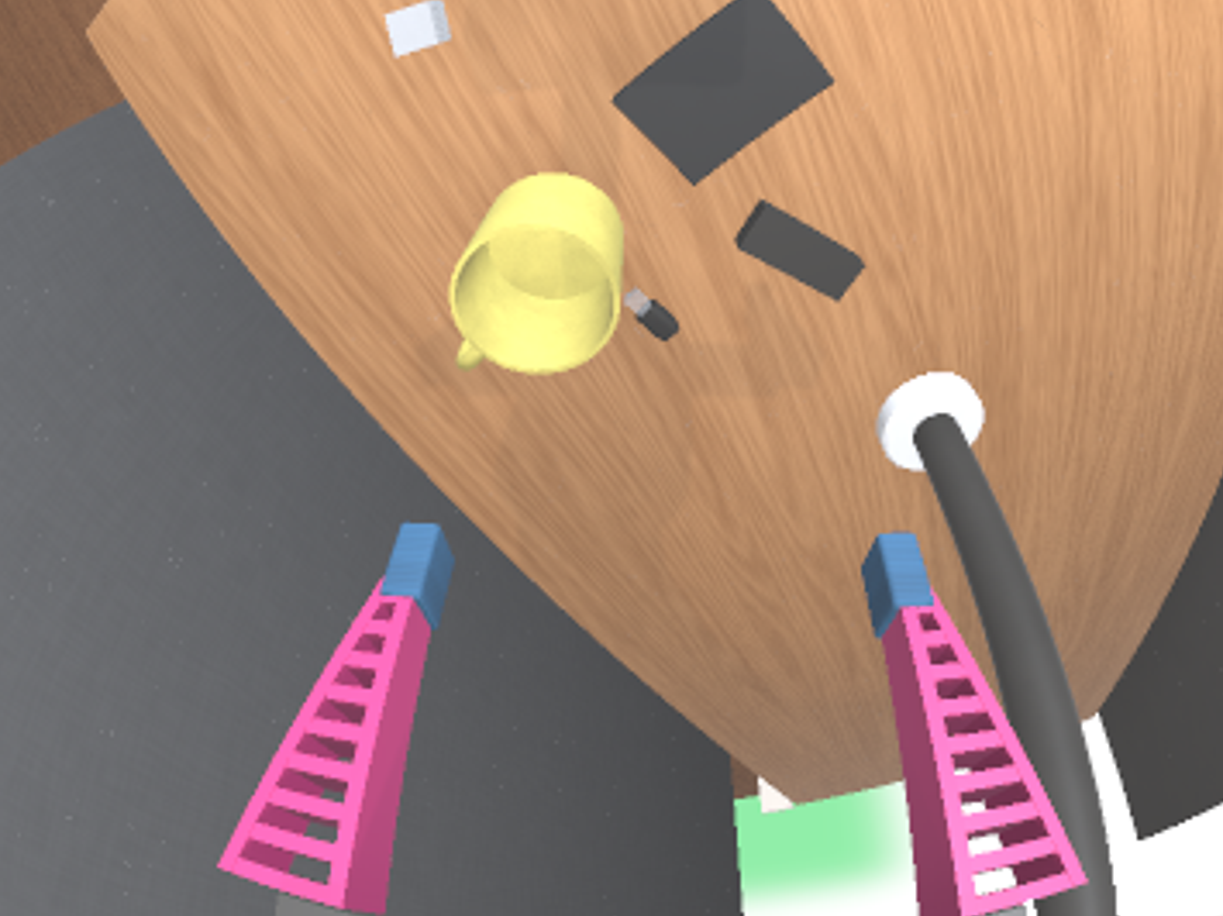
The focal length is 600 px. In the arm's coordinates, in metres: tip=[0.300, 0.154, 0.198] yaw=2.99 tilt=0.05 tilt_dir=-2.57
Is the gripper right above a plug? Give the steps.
Plug: at (652, 315)
Going straight down, the gripper lands at: (647, 161)
Offset right in the image ≈ 0.004 m
Offset up in the image ≈ -0.099 m
Image right, in the arm's axes = (cos(yaw), sin(yaw)) = (cos(2.99), sin(2.99)) = (-0.989, 0.151)
Image up, in the arm's axes = (-sin(yaw), cos(yaw)) = (-0.151, -0.989)
Move = offset right × image right + offset up × image up = 0.004 × (-0.989, 0.151) + (-0.099) × (-0.151, -0.989) = (0.011, 0.099) m
Target = tip + move = (0.300, 0.154) + (0.011, 0.099) = (0.311, 0.253) m
Distance to move = √(0.011² + 0.099²) = 0.100 m
Lined up (within 0.02 m)? 0.100 ≥ 0.02, so no
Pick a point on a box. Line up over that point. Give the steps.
Box: at (725, 84)
Going straight down, the gripper lands at: (647, 161)
Offset right in the image ≈ 0.039 m
Offset up in the image ≈ 0.051 m
Image right, in the arm's axes = (cos(yaw), sin(yaw)) = (cos(2.99), sin(2.99)) = (-0.989, 0.151)
Image up, in the arm's axes = (-sin(yaw), cos(yaw)) = (-0.151, -0.989)
Move = offset right × image right + offset up × image up = 0.039 × (-0.989, 0.151) + 0.051 × (-0.151, -0.989) = (-0.046, -0.045) m
Target = tip + move = (0.300, 0.154) + (-0.046, -0.045) = (0.254, 0.109) m
Distance to move = √((-0.046)² + (-0.045)²) = 0.064 m
Lined up to begin with (within 0.02 m)? 0.064 ≥ 0.02, so no
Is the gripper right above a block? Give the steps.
Block: at (797, 249)
Going straight down, the gripper lands at: (647, 161)
Offset right in the image ≈ 0.091 m
Offset up in the image ≈ -0.048 m
Image right, in the arm's axes = (cos(yaw), sin(yaw)) = (cos(2.99), sin(2.99)) = (-0.989, 0.151)
Image up, in the arm's axes = (-sin(yaw), cos(yaw)) = (-0.151, -0.989)
Move = offset right × image right + offset up × image up = 0.091 × (-0.989, 0.151) + (-0.048) × (-0.151, -0.989) = (-0.083, 0.061) m
Target = tip + move = (0.300, 0.154) + (-0.083, 0.061) = (0.217, 0.215) m
Distance to move = √((-0.083)² + 0.061²) = 0.103 m
Lined up (within 0.02 m)? 0.103 ≥ 0.02, so no
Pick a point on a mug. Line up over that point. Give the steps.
Mug: at (539, 277)
Going straight down, the gripper lands at: (647, 161)
Offset right in the image ≈ -0.069 m
Offset up in the image ≈ -0.074 m
Image right, in the arm's axes = (cos(yaw), sin(yaw)) = (cos(2.99), sin(2.99)) = (-0.989, 0.151)
Image up, in the arm's axes = (-sin(yaw), cos(yaw)) = (-0.151, -0.989)
Move = offset right × image right + offset up × image up = -0.069 × (-0.989, 0.151) + (-0.074) × (-0.151, -0.989) = (0.079, 0.063) m
Target = tip + move = (0.300, 0.154) + (0.079, 0.063) = (0.379, 0.217) m
Distance to move = √(0.079² + 0.063²) = 0.101 m
Lined up to begin with (within 0.02 m)? 0.101 ≥ 0.02, so no
